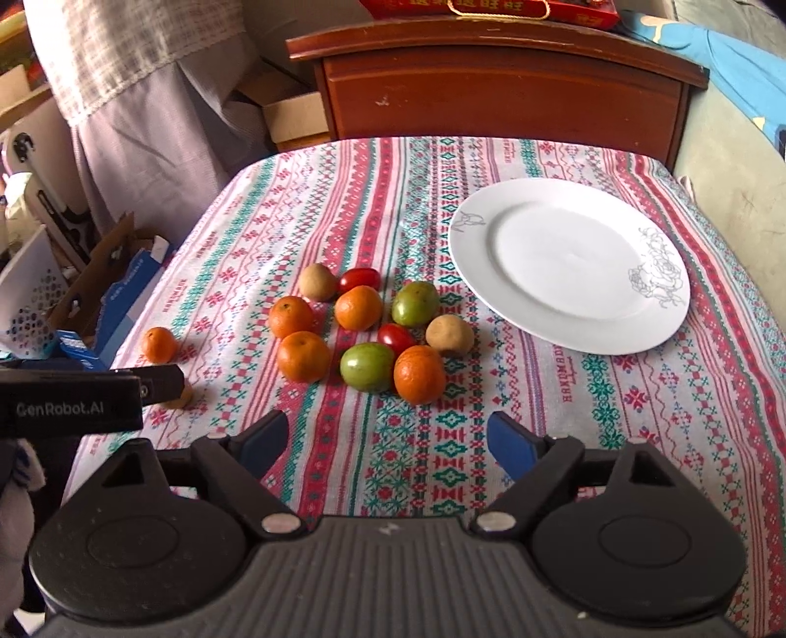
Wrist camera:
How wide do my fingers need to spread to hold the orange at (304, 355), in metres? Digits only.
0.033
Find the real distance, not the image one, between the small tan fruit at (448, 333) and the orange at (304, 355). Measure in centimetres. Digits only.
8.5
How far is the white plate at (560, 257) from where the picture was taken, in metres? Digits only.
0.262
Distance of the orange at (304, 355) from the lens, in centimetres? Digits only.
21.2
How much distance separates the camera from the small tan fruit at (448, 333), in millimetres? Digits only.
210
